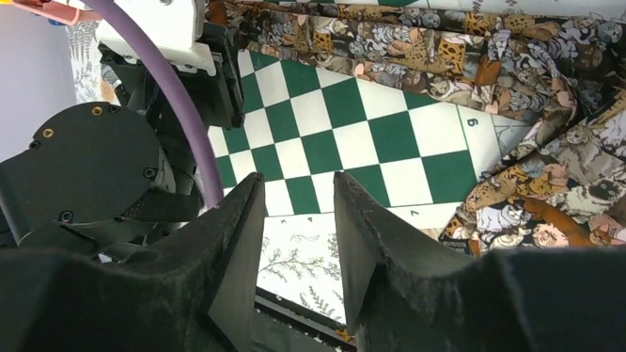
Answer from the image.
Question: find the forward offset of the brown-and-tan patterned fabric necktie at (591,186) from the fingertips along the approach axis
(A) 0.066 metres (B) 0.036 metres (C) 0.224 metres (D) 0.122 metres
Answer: B

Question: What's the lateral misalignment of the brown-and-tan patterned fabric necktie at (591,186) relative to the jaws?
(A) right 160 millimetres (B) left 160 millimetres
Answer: A

